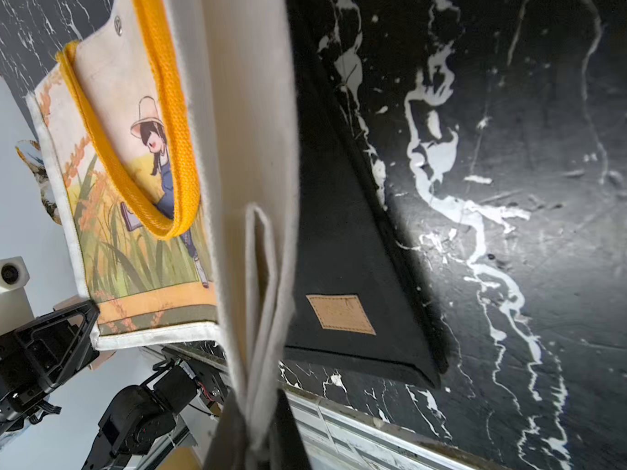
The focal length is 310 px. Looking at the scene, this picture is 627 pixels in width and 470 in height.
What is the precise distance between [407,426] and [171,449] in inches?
33.45

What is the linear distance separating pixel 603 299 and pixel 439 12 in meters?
0.134

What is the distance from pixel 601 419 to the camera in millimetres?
181

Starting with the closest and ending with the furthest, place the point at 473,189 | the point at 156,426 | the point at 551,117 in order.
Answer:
1. the point at 551,117
2. the point at 473,189
3. the point at 156,426

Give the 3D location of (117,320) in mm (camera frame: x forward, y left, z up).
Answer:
(262, 184, -75)

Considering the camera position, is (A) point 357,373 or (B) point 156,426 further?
(B) point 156,426

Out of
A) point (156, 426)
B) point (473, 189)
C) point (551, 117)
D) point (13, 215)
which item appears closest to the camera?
point (551, 117)

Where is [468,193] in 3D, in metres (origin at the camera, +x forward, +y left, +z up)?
(0.165, -0.073, 0.019)

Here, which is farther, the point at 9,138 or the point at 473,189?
the point at 9,138

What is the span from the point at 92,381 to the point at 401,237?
0.813 meters

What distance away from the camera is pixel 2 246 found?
54.0 centimetres

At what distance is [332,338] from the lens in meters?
0.262

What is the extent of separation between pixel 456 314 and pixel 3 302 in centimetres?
38.3

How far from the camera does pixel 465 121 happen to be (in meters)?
0.151

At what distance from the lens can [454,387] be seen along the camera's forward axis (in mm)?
223

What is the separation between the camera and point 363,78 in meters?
0.165

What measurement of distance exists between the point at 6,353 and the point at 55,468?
0.601 m

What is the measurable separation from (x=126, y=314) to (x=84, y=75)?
193 mm

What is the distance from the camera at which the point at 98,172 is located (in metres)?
0.236

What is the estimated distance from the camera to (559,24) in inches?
4.89

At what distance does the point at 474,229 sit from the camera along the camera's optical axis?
171mm

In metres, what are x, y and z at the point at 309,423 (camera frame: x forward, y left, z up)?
(0.362, 0.007, -0.203)

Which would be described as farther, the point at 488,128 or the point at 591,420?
the point at 591,420
